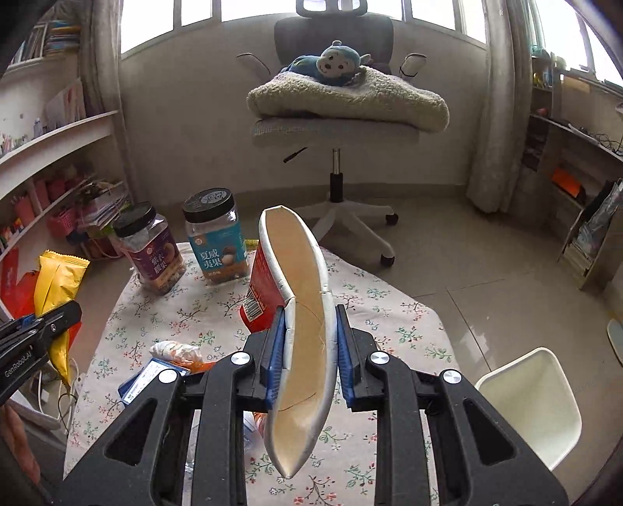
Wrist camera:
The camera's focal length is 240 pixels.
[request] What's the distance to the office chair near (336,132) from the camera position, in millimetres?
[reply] approximately 547 mm
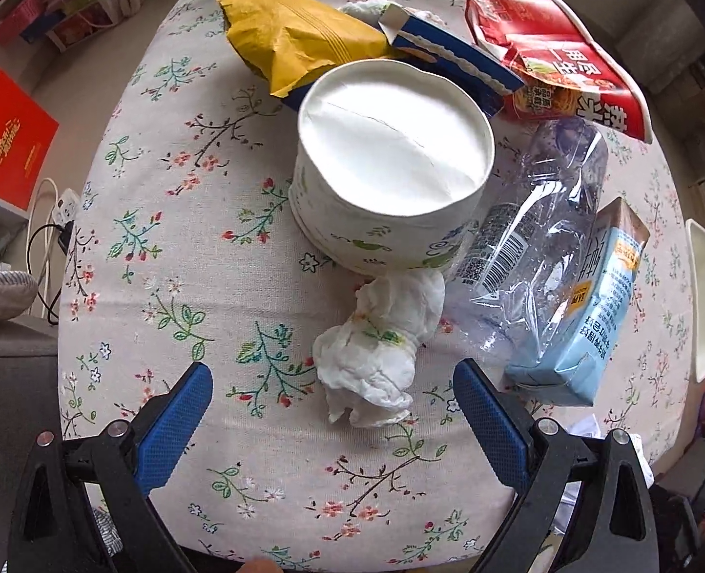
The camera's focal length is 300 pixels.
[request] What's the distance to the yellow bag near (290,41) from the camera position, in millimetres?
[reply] approximately 110 mm
